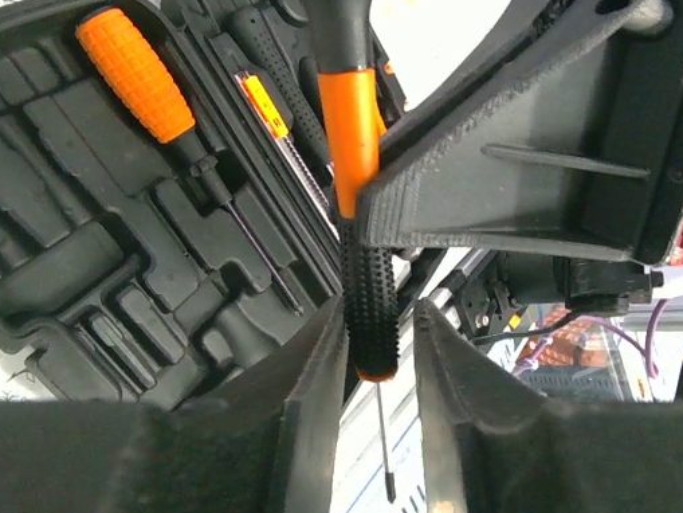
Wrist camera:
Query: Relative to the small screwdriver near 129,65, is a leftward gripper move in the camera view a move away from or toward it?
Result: toward
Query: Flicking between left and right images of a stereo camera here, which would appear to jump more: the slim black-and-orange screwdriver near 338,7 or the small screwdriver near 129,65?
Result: the slim black-and-orange screwdriver
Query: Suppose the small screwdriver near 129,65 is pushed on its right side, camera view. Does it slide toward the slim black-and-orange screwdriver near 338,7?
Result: no
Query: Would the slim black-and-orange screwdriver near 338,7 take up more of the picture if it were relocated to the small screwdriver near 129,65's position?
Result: no
